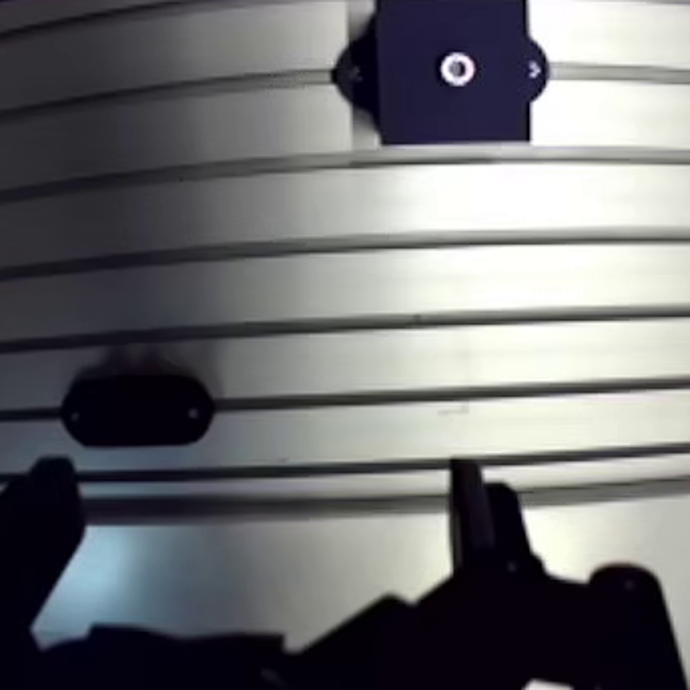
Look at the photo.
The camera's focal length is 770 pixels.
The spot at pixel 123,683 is 37.6 centimetres above the table.
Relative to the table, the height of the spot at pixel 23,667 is 37.6 centimetres.
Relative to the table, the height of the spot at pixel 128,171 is 0.0 centimetres.
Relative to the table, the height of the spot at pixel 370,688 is 37.8 centimetres.
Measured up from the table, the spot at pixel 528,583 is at 35.0 centimetres.
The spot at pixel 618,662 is 37.1 centimetres above the table.
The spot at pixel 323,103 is 0.0 centimetres above the table.
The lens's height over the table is 44.7 centimetres.
